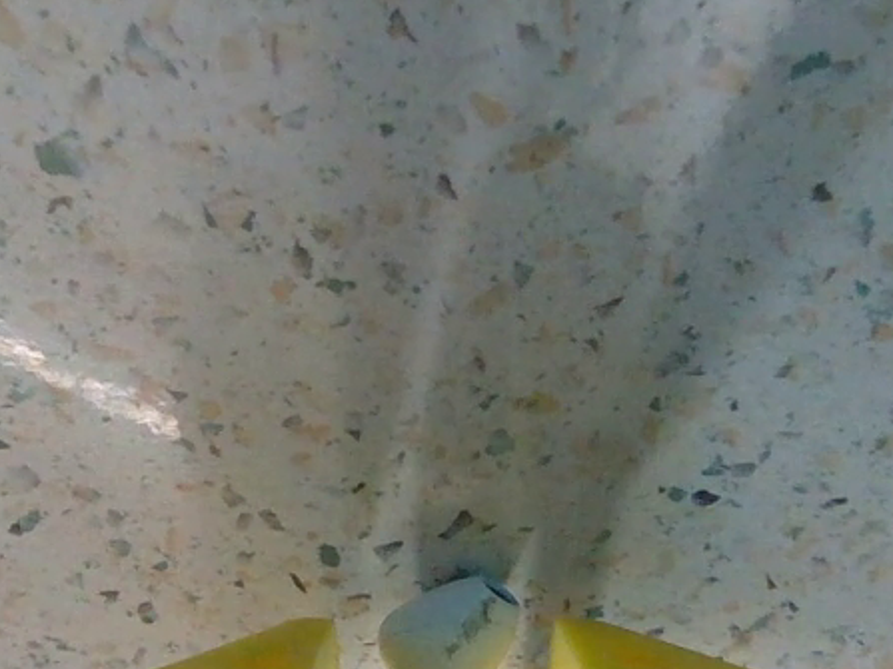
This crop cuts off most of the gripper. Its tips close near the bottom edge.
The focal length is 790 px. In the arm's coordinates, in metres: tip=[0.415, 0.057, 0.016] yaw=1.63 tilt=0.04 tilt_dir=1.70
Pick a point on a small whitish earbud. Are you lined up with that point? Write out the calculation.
Small whitish earbud: at (448, 640)
Going straight down, the gripper lands at: (442, 653)
Gap right in the picture ≈ 0.000 m
Gap up in the picture ≈ 0.008 m
Picture right, in the arm's axes = (cos(yaw), sin(yaw)) = (cos(1.63), sin(1.63)) = (-0.059, 0.998)
Picture up, in the arm's axes = (-sin(yaw), cos(yaw)) = (-0.998, -0.059)
Move = gap right × picture right + gap up × picture up = 0.000 × (-0.059, 0.998) + 0.008 × (-0.998, -0.059) = (-0.008, 0.000) m
New position = tip + move = (0.415, 0.057) + (-0.008, 0.000) = (0.407, 0.057) m
Length of the move = √((-0.008)² + 0.000²) = 0.008 m
Lined up (within 0.02 m)? 0.008 < 0.02, so yes
